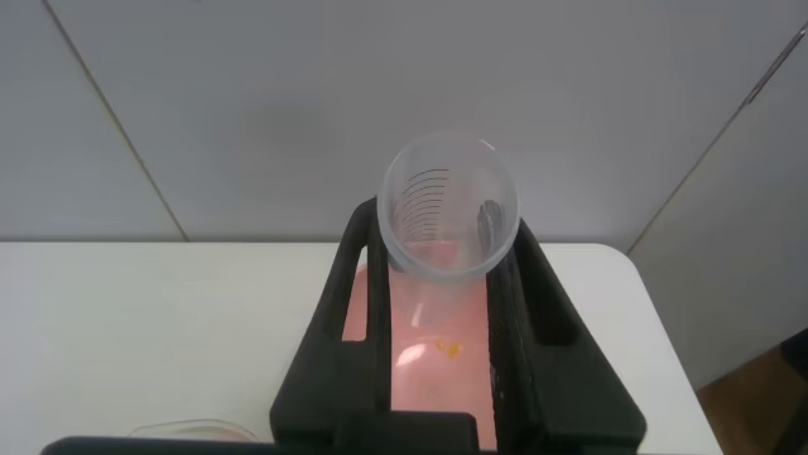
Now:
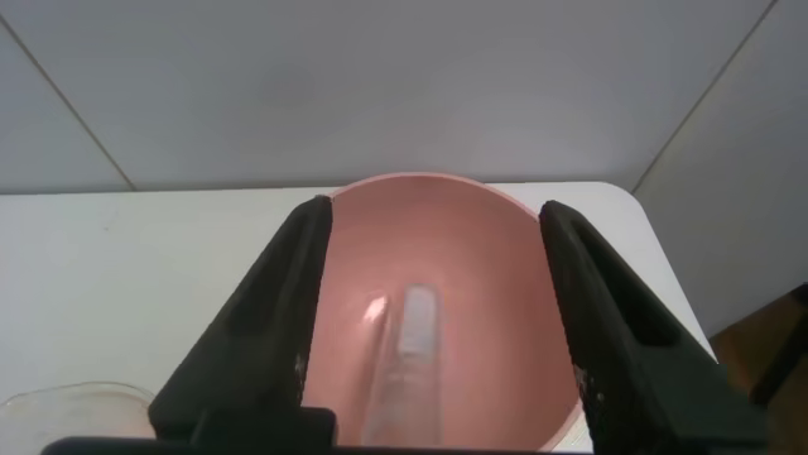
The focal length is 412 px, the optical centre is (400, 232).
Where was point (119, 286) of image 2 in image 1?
[175, 327]
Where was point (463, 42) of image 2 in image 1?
[482, 133]
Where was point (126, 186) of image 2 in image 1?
[180, 236]
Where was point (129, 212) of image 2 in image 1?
[182, 260]
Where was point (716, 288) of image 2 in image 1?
[707, 340]
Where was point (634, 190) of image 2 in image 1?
[627, 251]
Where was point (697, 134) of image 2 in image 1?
[681, 208]
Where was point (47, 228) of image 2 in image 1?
[111, 271]
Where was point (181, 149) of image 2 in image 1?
[233, 207]
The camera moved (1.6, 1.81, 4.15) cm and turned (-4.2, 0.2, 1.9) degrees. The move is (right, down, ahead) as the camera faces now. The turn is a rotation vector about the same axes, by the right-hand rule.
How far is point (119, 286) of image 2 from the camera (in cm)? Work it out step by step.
Match in image 1: (175, 327)
Lens distortion: small
Without the rotation = (175, 327) rotated by (4.2, -0.2, -1.9) degrees = (179, 303)
Parallax in x = 179 - 119 = 60 px
Pixels from centre = 179 - 400 = -221 px
Depth = (focal length * move right - pixels from centre * move ahead) / parallax = (412 * 1.6 - (-221) * 4.15) / 60 = (659.2 - (-917.15)) / 60 = 1576.35 / 60 = 26.3 cm
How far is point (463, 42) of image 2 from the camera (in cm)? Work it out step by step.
Match in image 1: (482, 133)
Lens distortion: small
Without the rotation = (482, 133) rotated by (4.2, -0.2, -1.9) degrees = (478, 98)
Parallax in y = 98 - 42 = 56 px
Pixels from centre = 98 - 232 = -134 px
Depth = (focal length * move down - pixels from centre * move ahead) / parallax = (412 * 1.81 - (-134) * 4.15) / 56 = (745.72 - (-556.1)) / 56 = 1301.82 / 56 = 23.2 cm
